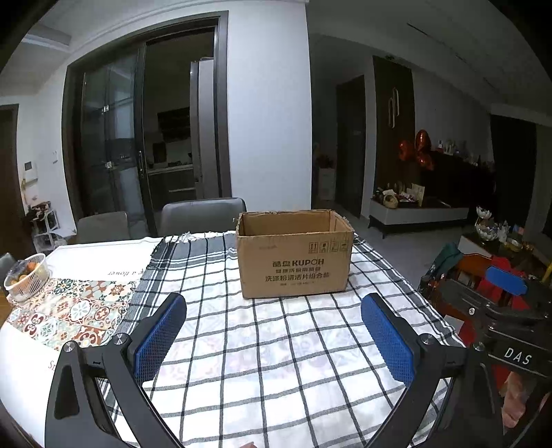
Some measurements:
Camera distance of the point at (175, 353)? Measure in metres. 0.308 metres
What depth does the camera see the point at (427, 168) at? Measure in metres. 2.032 metres
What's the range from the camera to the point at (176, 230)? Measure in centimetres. 80.3 centimetres
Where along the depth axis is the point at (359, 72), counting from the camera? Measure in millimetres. 2142 millimetres
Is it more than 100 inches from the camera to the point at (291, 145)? no
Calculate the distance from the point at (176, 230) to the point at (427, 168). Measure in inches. 107.5 inches
